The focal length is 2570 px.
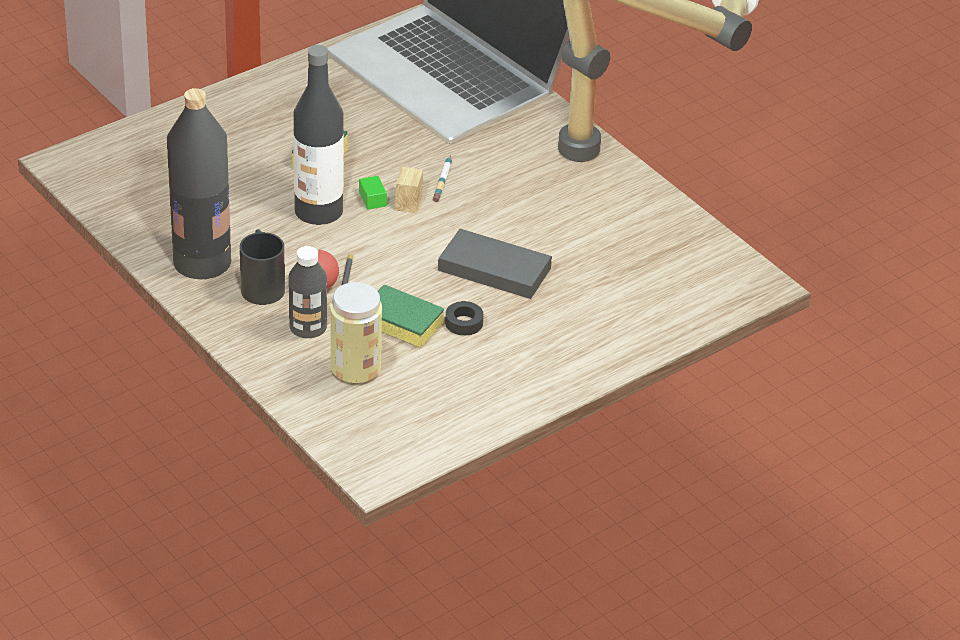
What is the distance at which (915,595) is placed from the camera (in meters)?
4.590

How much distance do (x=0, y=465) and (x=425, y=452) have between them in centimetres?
140.7

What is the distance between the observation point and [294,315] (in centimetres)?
376.3

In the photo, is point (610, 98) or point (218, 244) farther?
point (610, 98)

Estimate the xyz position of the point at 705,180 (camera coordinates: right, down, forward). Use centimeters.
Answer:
(48.2, -29.8, 548.9)

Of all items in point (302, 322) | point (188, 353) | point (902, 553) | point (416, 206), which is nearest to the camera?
point (302, 322)

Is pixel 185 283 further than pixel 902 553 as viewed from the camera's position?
No

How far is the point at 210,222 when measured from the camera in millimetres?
3809

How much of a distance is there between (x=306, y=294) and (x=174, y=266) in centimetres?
27.3

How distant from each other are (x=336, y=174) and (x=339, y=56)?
0.432 metres

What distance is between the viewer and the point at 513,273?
3.872m

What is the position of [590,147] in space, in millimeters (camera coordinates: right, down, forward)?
(177, -276, 4113)

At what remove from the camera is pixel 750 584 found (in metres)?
4.595

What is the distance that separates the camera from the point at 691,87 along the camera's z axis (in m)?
5.746

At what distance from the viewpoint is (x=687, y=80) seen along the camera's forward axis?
18.916 ft

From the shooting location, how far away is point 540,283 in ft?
12.771

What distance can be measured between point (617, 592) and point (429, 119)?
37.61 inches
